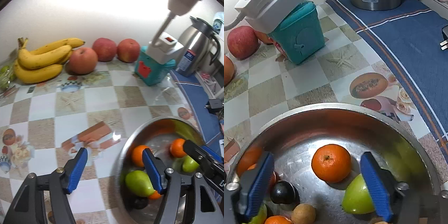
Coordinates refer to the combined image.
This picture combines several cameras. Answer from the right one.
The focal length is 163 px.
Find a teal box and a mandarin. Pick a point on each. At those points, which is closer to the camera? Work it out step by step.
Teal box: at (301, 36), depth ≈ 22.4 cm
Mandarin: at (331, 163), depth ≈ 14.5 cm
Comparison: 14.5 < 22.4
Closer: mandarin
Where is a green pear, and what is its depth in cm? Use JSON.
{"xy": [356, 198], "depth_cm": 12.4}
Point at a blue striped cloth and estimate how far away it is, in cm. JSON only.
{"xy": [436, 68], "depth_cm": 18.6}
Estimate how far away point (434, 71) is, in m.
0.185
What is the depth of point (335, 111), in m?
0.171
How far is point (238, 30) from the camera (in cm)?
29.4
